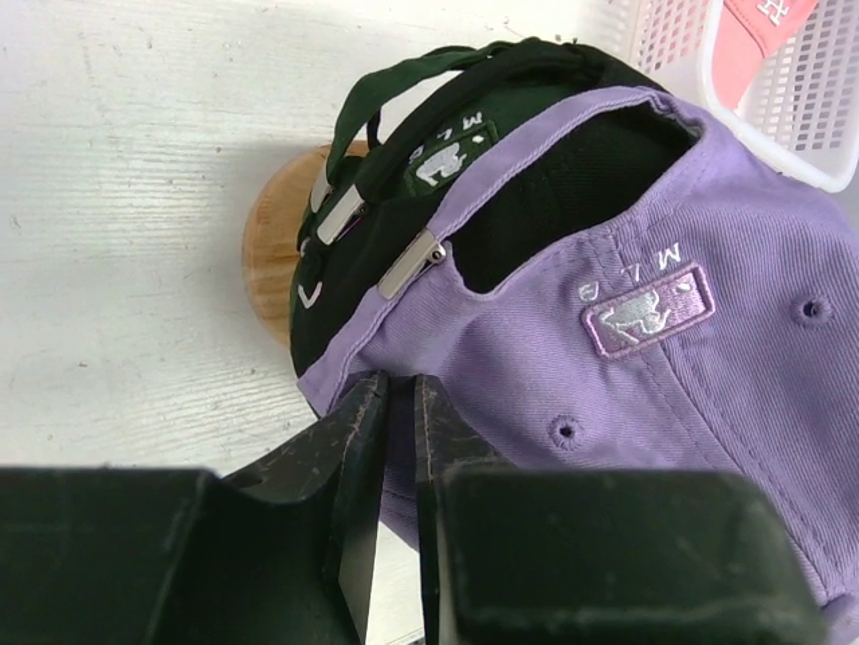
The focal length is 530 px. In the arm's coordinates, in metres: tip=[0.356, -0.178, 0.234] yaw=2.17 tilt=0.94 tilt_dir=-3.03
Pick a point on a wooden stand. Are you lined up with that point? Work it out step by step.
Wooden stand: pixel (270, 255)
Spot straight below the gripper: (400, 386)
Offset right in the image ≈ 0.023 m (measured in the arm's xy plane; from this camera angle, the point appears left of the landing spot)
Offset up in the image ≈ 0.045 m
Image right, in the arm's axes = (cos(yaw), sin(yaw)) = (cos(2.17), sin(2.17)) = (-0.564, 0.826)
Image up, in the arm's axes = (-sin(yaw), cos(yaw)) = (-0.826, -0.564)
Move = offset right × image right + offset up × image up = 0.023 × (-0.564, 0.826) + 0.045 × (-0.826, -0.564) = (-0.050, -0.006) m
Target = tip + move = (0.356, -0.178) + (-0.050, -0.006) = (0.306, -0.184) m
Distance to move = √((-0.050)² + (-0.006)²) = 0.050 m
Lined up (within 0.02 m)? 0.050 ≥ 0.02, so no
